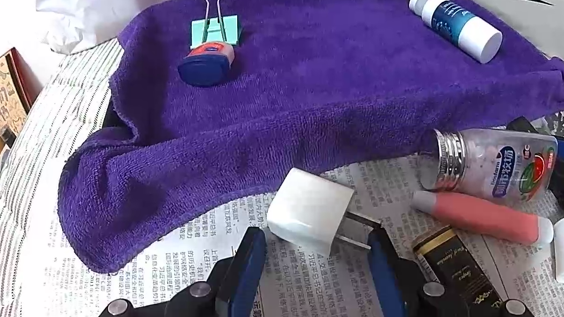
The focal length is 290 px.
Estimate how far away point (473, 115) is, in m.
0.152
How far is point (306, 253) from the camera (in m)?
0.124
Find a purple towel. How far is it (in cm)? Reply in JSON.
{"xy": [320, 81], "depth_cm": 18.7}
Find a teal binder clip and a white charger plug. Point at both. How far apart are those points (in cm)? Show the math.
Teal binder clip: pixel (215, 29), depth ~ 20.7 cm
White charger plug: pixel (308, 212), depth ~ 11.0 cm
Difference across the image ~ 15.3 cm
Depth difference = 20.7 - 11.0 = 9.7 cm
Distance = sqrt(difference across the image**2 + depth difference**2) = sqrt(15.3**2 + 9.7**2) = 18.1 cm
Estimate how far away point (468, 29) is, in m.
0.200
